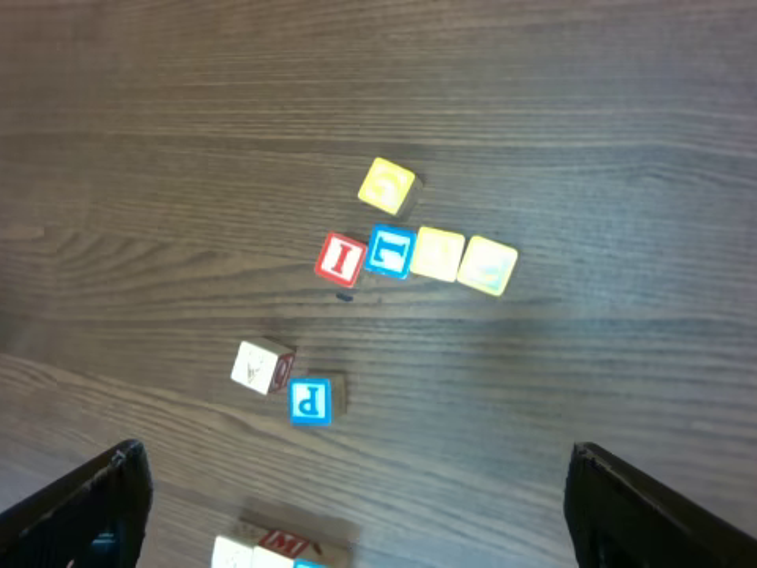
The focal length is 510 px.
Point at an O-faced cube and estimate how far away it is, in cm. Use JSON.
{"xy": [262, 363], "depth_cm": 35.6}
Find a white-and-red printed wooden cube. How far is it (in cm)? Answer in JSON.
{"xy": [344, 253], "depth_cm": 34.0}
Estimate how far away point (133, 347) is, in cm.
42.6
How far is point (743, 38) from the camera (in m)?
0.299
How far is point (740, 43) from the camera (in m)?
0.300
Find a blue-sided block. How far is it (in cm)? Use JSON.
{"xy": [393, 242], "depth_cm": 33.0}
